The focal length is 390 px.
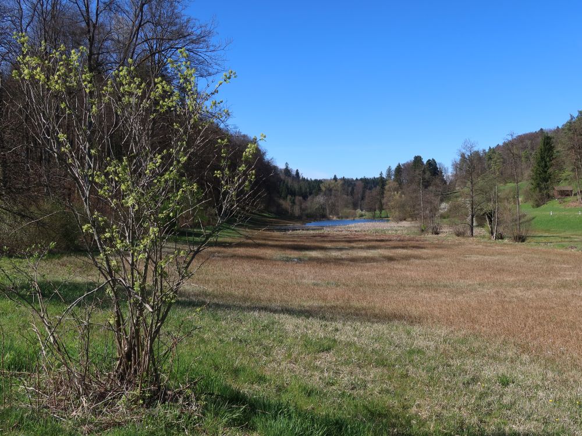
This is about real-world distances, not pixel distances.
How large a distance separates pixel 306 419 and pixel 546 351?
6890 millimetres

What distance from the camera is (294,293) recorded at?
14594mm

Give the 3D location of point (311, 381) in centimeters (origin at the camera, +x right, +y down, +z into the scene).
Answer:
(28, 218, 516)

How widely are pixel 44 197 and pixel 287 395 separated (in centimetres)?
1234

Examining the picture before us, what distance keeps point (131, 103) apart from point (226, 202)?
1384mm

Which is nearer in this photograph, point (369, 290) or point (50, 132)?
point (50, 132)

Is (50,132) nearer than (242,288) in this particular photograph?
Yes

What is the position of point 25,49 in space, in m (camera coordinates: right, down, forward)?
(-2.50, -1.59, 3.64)

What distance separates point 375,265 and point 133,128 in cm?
2278

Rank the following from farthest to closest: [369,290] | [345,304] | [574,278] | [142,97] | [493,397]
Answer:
[574,278] → [369,290] → [345,304] → [493,397] → [142,97]

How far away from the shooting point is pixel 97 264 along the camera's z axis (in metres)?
3.51

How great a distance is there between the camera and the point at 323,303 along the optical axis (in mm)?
12805

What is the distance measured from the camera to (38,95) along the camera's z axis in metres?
3.71

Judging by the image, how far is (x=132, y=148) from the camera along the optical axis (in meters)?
3.79

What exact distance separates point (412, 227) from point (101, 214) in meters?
64.1

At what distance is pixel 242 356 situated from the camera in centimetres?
584

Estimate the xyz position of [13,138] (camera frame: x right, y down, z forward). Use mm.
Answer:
(-8110, -2335, 11266)

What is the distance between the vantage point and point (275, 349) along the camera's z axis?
257 inches

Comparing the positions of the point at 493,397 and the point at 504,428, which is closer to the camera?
the point at 504,428

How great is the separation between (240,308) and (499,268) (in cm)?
1877

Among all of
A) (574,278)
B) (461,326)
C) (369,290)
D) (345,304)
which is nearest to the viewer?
(461,326)

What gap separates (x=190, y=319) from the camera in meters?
8.12

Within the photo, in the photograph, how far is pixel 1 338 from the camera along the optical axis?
16.8 ft
